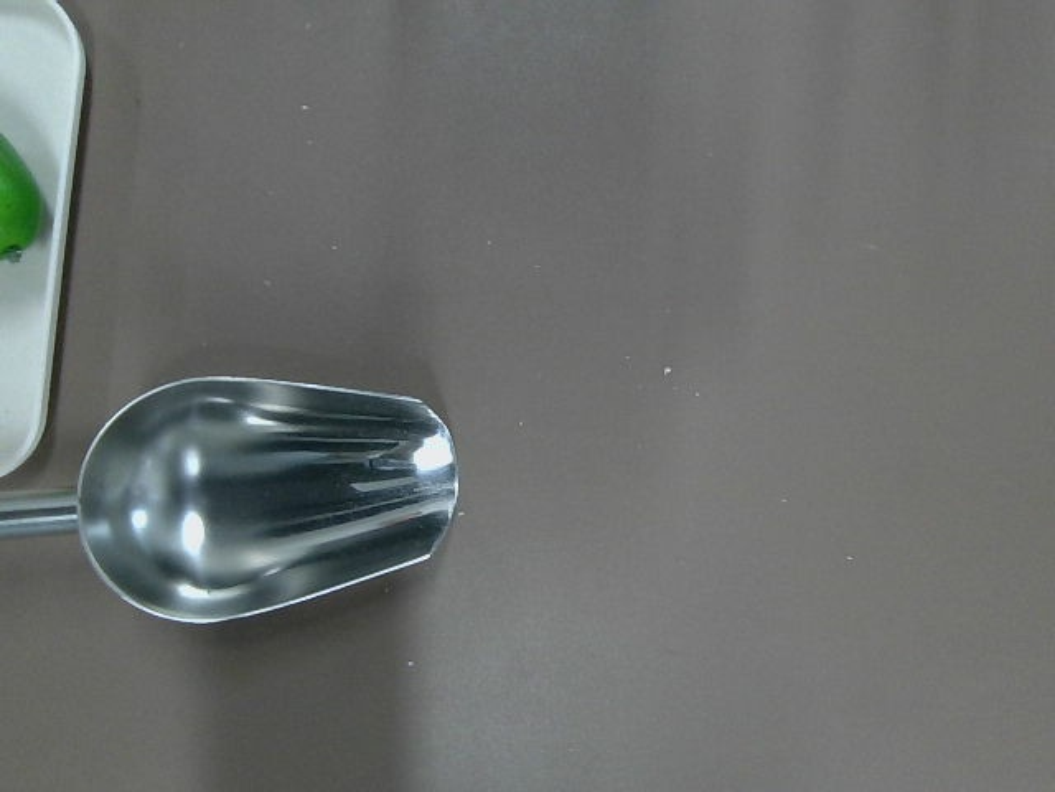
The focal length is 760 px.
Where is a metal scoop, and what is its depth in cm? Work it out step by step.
Location: (233, 499)
Endpoints: (229, 378), (229, 617)
Size in pixels = 617 - 378 = 239 px
Actual size: about 9.7 cm
Depth = focal length * actual size / size in pixels = 760 * 9.7 / 239 = 30.8 cm
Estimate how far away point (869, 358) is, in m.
0.350
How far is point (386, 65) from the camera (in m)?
0.343
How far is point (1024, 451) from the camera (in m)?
0.352
